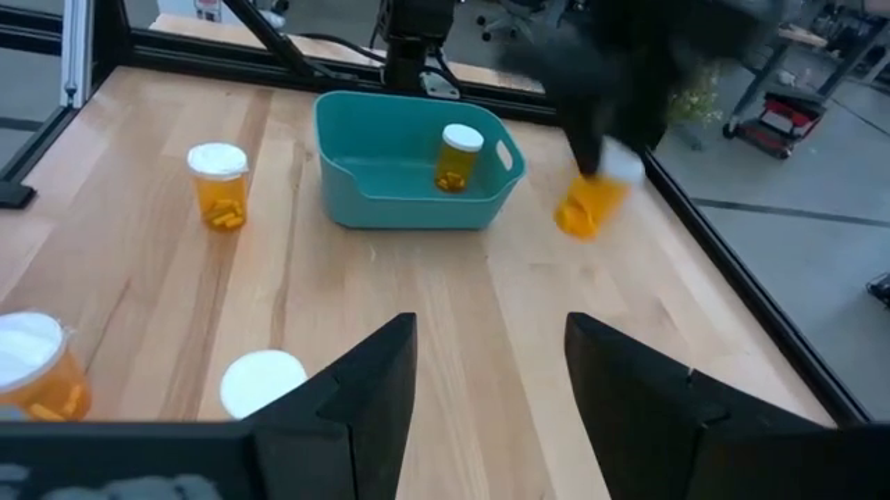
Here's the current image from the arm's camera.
Q: How far must the end effector travel sideways and vertically to aim directly at the teal bin located at x=378, y=131?
A) left: 3.5 inches / up: 0.2 inches B) right: 3.5 inches / up: 0.2 inches
A: A)
Q: How far are the fingers' ends from the bottle located at x=598, y=192?
A) 9.7 inches B) 20.6 inches
A: A)
Q: Depth reading at the teal bin located at x=378, y=131?
A) 32.7 inches B) 19.7 inches C) 54.3 inches D) 11.9 inches
A: B)
